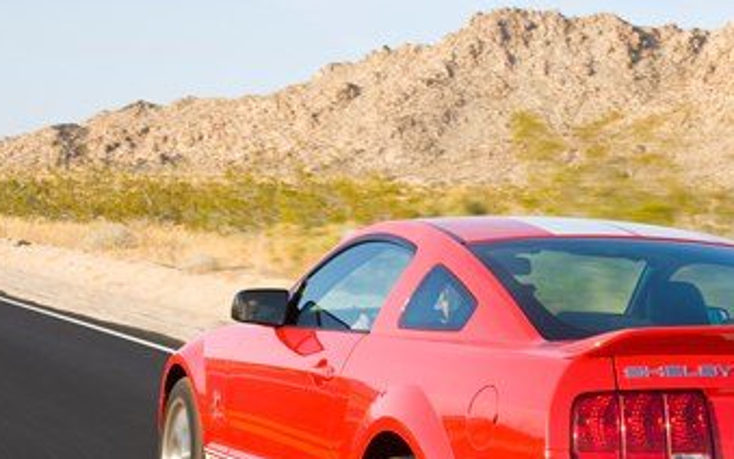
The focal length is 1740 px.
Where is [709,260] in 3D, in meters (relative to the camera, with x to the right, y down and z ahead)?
(1.21, 0.11, 6.09)

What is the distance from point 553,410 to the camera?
4849 millimetres

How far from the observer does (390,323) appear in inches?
238

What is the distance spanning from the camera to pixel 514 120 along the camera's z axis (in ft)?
66.5

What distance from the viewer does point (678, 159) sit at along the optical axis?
22994mm

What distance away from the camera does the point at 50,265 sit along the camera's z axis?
3738 centimetres

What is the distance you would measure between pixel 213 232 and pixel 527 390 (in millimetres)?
43362

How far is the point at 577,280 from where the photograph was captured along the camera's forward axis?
705 centimetres

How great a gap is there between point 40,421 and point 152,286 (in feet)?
56.3

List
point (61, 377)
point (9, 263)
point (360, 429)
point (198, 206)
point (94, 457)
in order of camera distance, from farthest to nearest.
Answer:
1. point (198, 206)
2. point (9, 263)
3. point (61, 377)
4. point (94, 457)
5. point (360, 429)

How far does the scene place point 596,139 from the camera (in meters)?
22.6

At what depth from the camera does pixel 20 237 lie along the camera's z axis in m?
52.9

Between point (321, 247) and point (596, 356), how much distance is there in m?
31.1

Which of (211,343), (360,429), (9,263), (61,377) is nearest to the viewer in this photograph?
(360,429)

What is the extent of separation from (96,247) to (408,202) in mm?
7834

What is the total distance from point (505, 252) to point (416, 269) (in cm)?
33

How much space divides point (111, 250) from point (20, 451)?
32.6 m

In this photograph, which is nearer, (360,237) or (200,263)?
(360,237)

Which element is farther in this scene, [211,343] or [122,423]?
[122,423]

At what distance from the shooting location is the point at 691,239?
6.35 m

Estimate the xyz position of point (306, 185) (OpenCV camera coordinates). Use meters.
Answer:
(-2.06, -1.52, 60.22)

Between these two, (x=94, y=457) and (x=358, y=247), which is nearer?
(x=358, y=247)

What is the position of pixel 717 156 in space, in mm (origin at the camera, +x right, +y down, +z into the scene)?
(5119, -1067, 25195)
